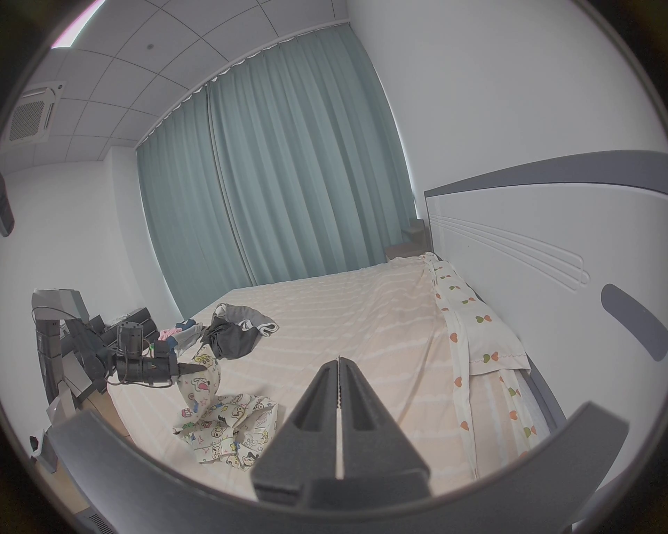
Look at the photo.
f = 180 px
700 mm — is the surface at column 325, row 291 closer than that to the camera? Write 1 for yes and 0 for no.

0

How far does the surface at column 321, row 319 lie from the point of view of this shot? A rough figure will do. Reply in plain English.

The z-distance from the camera to the surface at column 321, row 319 is 813 mm.

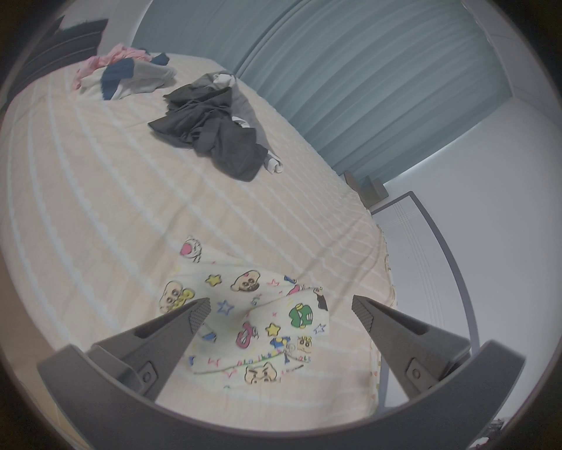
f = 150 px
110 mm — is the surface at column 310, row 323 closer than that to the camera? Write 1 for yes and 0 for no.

0

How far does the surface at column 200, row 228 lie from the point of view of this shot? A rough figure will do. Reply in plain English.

The z-distance from the camera to the surface at column 200, row 228 is 266 mm.

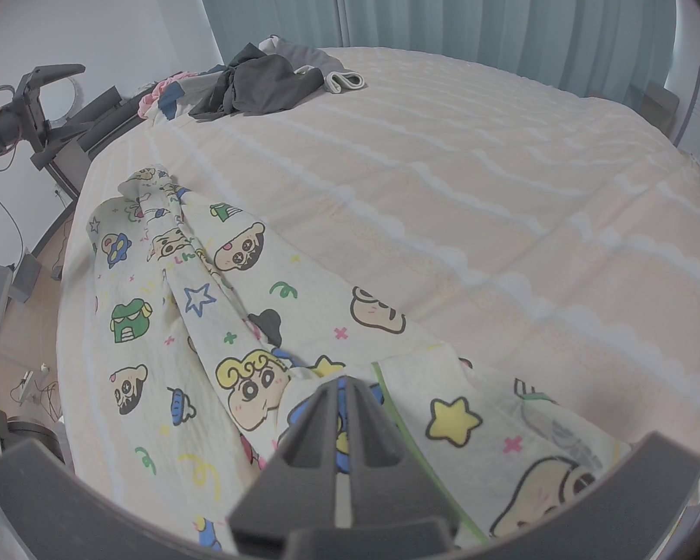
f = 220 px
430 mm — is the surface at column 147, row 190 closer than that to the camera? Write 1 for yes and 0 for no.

1

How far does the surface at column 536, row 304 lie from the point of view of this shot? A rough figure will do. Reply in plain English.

The z-distance from the camera to the surface at column 536, row 304 is 114 mm.

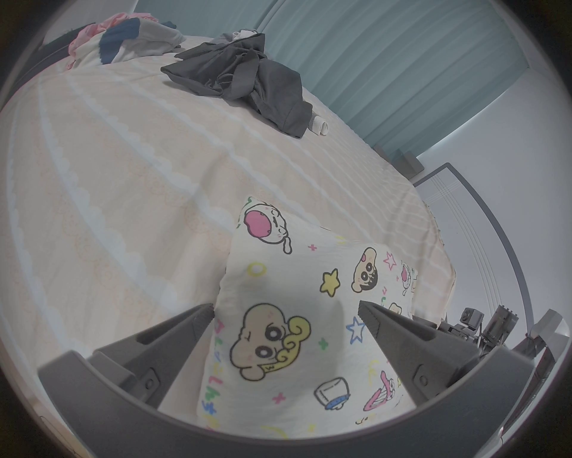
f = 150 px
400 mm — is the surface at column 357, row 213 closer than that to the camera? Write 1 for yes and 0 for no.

1

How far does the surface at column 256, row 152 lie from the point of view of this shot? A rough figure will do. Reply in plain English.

The z-distance from the camera to the surface at column 256, row 152 is 200 mm.

